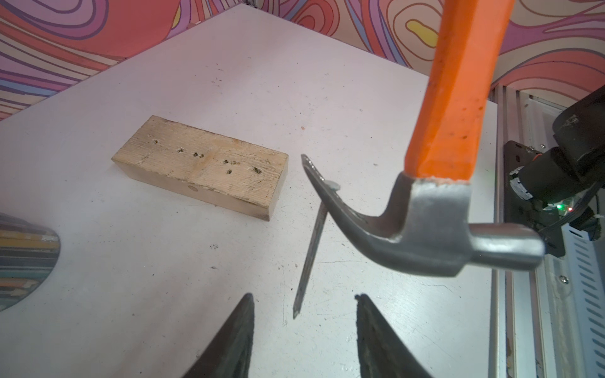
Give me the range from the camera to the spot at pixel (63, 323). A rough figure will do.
8 inches
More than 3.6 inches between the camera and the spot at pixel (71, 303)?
yes
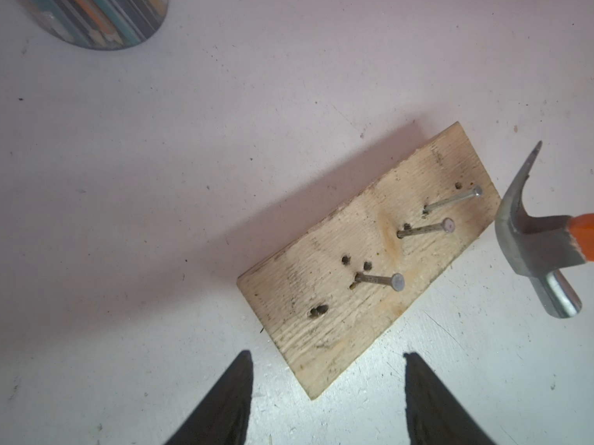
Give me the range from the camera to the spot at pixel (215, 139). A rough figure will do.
8 inches
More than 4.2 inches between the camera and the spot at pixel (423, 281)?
yes
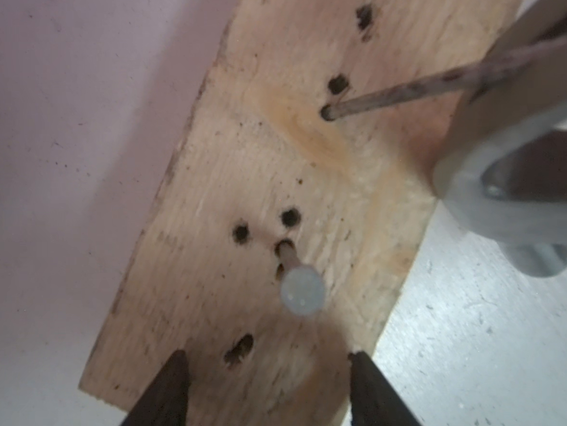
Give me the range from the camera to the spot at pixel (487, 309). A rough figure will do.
6 inches
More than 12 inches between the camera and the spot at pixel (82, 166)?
no
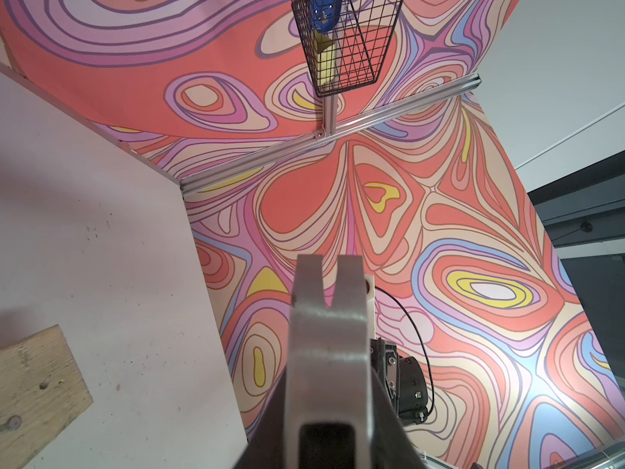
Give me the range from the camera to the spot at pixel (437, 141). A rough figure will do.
31 inches
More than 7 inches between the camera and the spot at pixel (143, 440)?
yes
